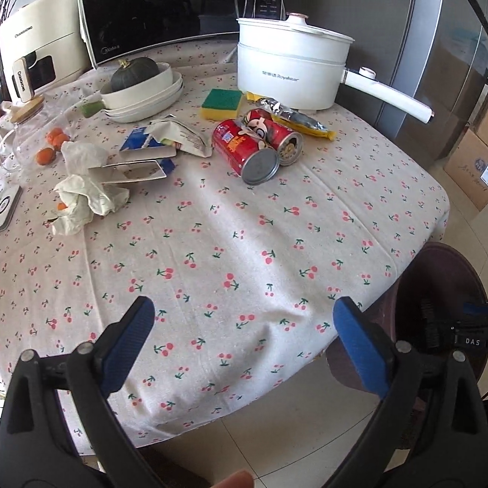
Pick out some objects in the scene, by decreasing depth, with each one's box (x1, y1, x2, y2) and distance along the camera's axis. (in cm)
white bowl: [104, 72, 182, 116]; 37.3 cm
white bowl: [108, 86, 184, 123]; 34.9 cm
yellow green sponge: [200, 89, 242, 121]; 33.6 cm
white bowl: [100, 62, 173, 110]; 31.5 cm
dark green pumpkin: [110, 57, 160, 92]; 30.7 cm
yellow silver snack wrapper: [256, 97, 337, 141]; 30.4 cm
white electric pot: [238, 13, 433, 123]; 30.0 cm
red soda can: [243, 108, 303, 166]; 26.8 cm
red soda can: [212, 119, 279, 185]; 23.2 cm
crumpled white tissue: [51, 142, 129, 235]; 21.2 cm

